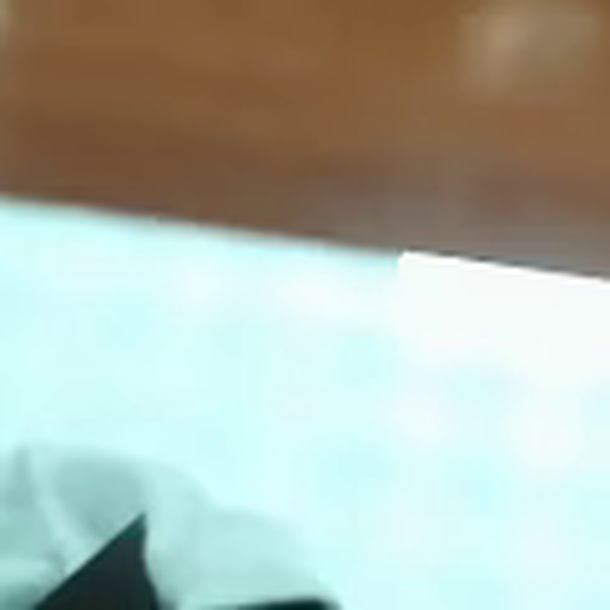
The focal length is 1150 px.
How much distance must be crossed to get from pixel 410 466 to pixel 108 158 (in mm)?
263

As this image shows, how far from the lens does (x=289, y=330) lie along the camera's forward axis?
72.8cm

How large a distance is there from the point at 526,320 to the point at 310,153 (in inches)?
6.93

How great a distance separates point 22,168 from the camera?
71.2 cm

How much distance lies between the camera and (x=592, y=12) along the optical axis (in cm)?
73.2

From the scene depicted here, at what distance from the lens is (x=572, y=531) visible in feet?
2.278

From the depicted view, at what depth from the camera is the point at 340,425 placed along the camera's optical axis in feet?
2.323

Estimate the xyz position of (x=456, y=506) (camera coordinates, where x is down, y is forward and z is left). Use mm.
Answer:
(118, 692, -88)

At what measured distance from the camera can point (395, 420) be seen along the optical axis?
0.714 metres

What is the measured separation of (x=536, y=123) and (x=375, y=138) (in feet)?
0.317

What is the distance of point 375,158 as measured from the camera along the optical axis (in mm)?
719

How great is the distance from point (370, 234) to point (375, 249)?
1.8 centimetres

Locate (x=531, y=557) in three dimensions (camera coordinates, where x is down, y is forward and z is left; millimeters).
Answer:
(145, 684, -129)

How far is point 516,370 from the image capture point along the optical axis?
739 mm

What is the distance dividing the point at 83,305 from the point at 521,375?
277mm

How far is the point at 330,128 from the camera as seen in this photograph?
27.88 inches

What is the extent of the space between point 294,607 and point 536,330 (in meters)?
0.619

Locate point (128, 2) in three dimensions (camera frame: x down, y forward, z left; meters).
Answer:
(-0.184, 0.698, 0.107)
